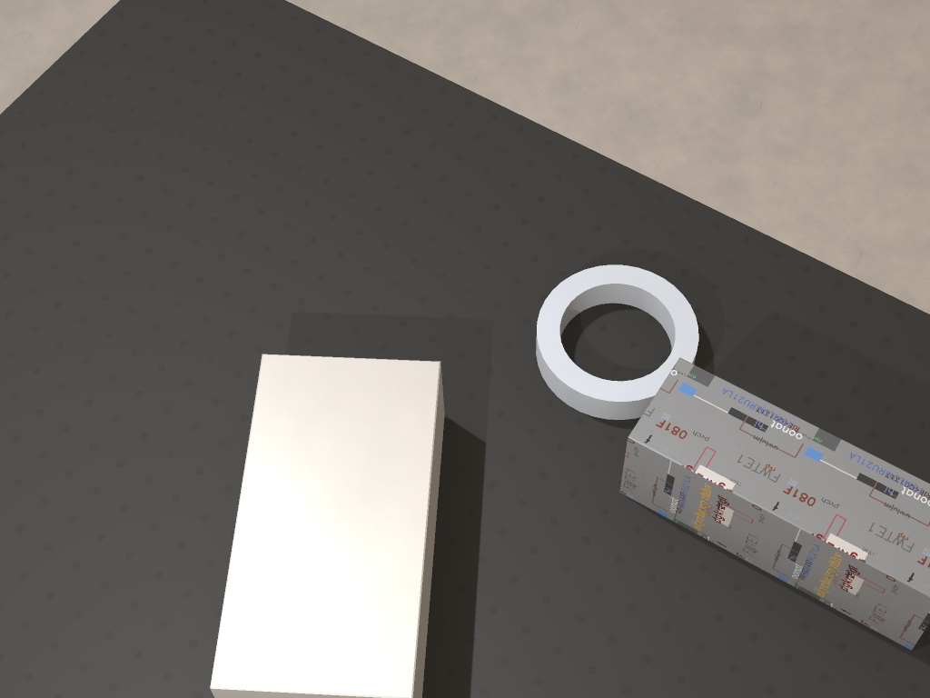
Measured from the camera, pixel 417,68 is 1139 millimeters away.
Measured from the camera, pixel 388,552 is 856 millimeters away.
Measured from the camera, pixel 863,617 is 892 millimeters away.
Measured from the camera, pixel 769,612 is 905 millimeters away.
